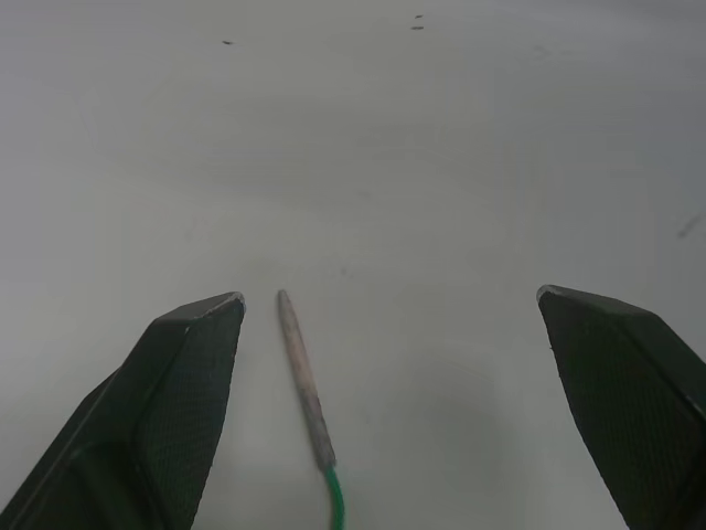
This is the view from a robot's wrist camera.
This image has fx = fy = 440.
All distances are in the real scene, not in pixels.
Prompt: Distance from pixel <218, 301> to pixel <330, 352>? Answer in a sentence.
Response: Pixel <218, 301> lies at a distance from pixel <330, 352> of about 5.0 cm.

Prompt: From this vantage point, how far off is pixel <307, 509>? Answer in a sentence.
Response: The camera sees pixel <307, 509> at a depth of 11.0 cm.

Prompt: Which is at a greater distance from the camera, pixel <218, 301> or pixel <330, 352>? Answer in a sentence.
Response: Between pixel <330, 352> and pixel <218, 301>, the one that lies farther from the camera is pixel <330, 352>.

